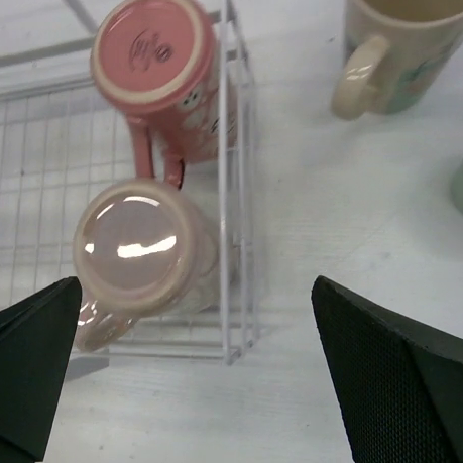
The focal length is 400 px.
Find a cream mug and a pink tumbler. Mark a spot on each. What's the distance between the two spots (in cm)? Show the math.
Cream mug: pixel (406, 27), depth ≈ 23.9 cm
Pink tumbler: pixel (154, 54), depth ≈ 25.3 cm
Gap across the image ≈ 15.5 cm
Depth gap = 25.3 - 23.9 = 1.4 cm
Straight-line distance = √(gap across the image² + depth gap²) = √(15.5² + 1.4²) = 15.6 cm
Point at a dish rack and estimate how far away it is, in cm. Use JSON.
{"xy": [0, 165], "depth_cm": 46.8}
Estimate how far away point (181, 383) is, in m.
0.37
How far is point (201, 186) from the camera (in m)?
0.40
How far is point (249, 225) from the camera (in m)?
0.38
